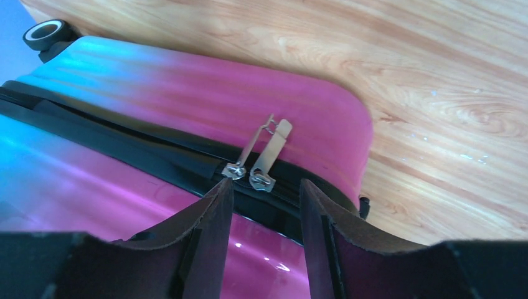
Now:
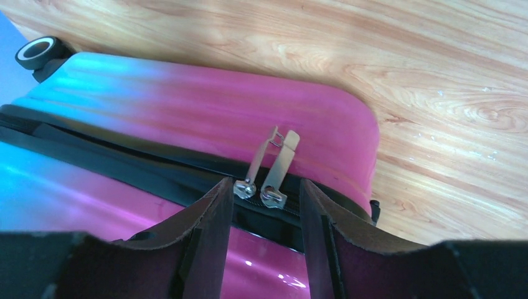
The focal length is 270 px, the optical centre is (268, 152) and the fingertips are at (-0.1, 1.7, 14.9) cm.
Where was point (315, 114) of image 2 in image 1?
[311, 107]
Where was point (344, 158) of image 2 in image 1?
[335, 151]
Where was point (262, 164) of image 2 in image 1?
[253, 149]
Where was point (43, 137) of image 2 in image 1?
[44, 113]
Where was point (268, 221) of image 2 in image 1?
[258, 204]
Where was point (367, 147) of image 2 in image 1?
[360, 143]
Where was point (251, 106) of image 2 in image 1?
[248, 95]
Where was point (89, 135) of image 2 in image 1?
[90, 114]
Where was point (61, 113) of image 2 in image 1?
[64, 92]
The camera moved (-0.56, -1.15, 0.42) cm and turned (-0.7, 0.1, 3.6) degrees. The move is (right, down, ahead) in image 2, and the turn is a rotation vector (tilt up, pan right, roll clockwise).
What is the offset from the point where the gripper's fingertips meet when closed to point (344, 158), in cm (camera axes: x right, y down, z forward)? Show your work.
Same point in image 1: (335, 151)
Lens distortion: small, but the point shifts too little to triangulate reliably
Estimated depth ≈ 18.6 cm
Right of the camera = (x - centre x) × depth / focal length = (344 - 268) × 18.6 / 270 = 5.2 cm
Down from the camera = (y - centre y) × depth / focal length = (158 - 152) × 18.6 / 270 = 0.4 cm
Offset = (right, down, depth) - fingertips = (5.2, 0.4, 18.6) - (-0.1, 1.7, 14.9) = (5.3, -1.3, 3.7) cm
Between the fingers? no
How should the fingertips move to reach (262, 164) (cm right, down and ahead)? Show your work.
Same point in image 1: (253, 149)
Lens distortion: small
Corrected for the turn = (253, 149) rotated by (0.7, -0.1, -3.6) degrees = (252, 147)
Disparity in y = 147 - 164 = -17 px
Pixels from centre = 147 - 152 = -5 px
Depth = (focal length × move down - pixels from centre × move ahead) / disparity = (270 × (-1.15) - (-5) × 0.42) / (-17) = (-310.5 - (-2.1)) / (-17) = -308.4 / (-17) = 18.1 cm
Right of the camera = (x - centre x) × depth / focal length = (262 - 268) × 18.1 / 270 = -0.4 cm
Down from the camera = (y - centre y) × depth / focal length = (164 - 152) × 18.1 / 270 = 0.8 cm
Offset = (right, down, depth) - fingertips = (-0.4, 0.8, 18.1) - (-0.1, 1.7, 14.9) = (-0.3, -0.9, 3.2) cm
Between the fingers? no
